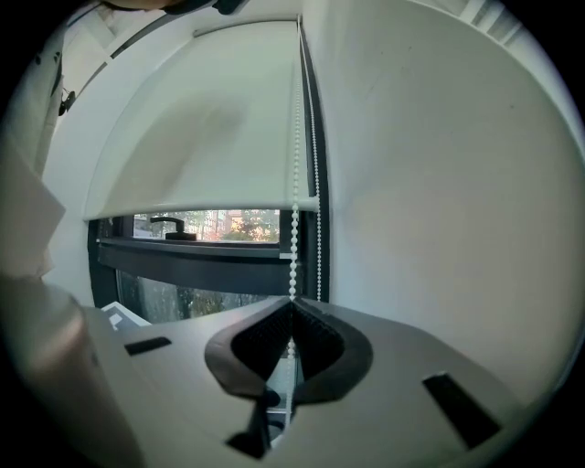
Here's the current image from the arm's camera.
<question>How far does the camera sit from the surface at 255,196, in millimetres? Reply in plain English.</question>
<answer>From the viewpoint of this photo, the surface at 255,196 is 201 millimetres away.</answer>
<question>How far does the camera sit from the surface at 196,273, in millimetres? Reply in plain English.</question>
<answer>From the viewpoint of this photo, the surface at 196,273 is 247 millimetres away.</answer>
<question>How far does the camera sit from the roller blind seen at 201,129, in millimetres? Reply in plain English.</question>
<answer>From the viewpoint of this photo, the roller blind seen at 201,129 is 212 millimetres away.</answer>
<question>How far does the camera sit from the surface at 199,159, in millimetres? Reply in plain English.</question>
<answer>From the viewpoint of this photo, the surface at 199,159 is 206 millimetres away.</answer>
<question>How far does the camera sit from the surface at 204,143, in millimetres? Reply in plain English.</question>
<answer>From the viewpoint of this photo, the surface at 204,143 is 209 millimetres away.</answer>
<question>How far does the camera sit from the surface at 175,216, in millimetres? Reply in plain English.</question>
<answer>From the viewpoint of this photo, the surface at 175,216 is 326 millimetres away.</answer>
